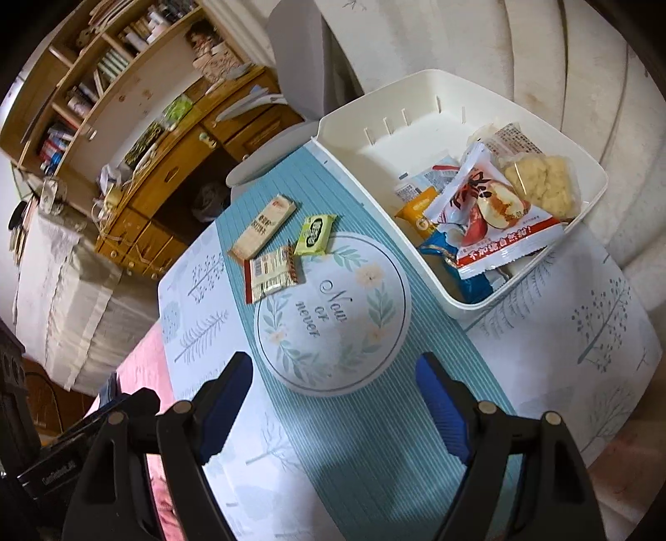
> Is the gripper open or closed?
The gripper is open, with its two fingers spread well apart.
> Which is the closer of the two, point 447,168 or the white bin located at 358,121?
Comparing point 447,168 with the white bin located at 358,121, the nearer to the camera is point 447,168.
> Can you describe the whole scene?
A black gripper reaches over a table with a leaf-patterned cloth and a blue-green strip, where three small wrapped packs lie near a white bin of packaged items. Behind the table are a wooden desk with shelves, a grey chair and pale curtains.
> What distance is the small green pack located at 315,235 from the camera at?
Relative to the camera, the small green pack located at 315,235 sits at a depth of 32 cm.
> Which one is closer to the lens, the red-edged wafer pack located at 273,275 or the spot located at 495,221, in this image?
From the camera's viewpoint, the closer of the red-edged wafer pack located at 273,275 and the spot located at 495,221 is the spot located at 495,221.
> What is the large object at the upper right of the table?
A white plastic bin holding packaged items
